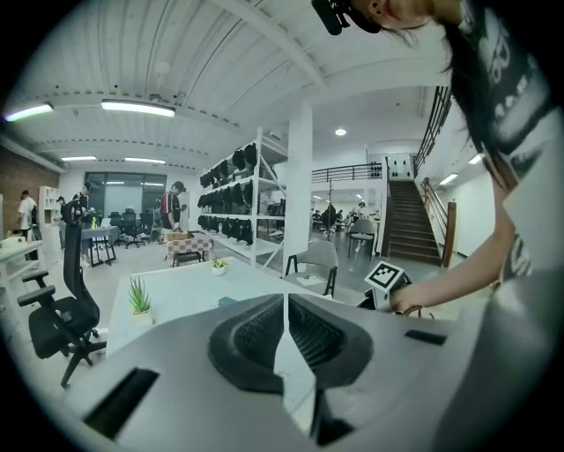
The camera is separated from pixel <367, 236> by 2.33 metres.
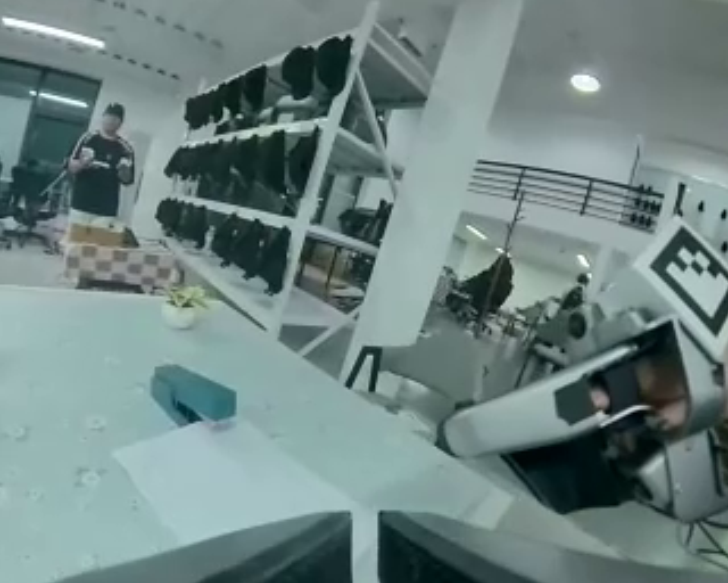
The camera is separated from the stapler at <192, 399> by 0.31 metres.
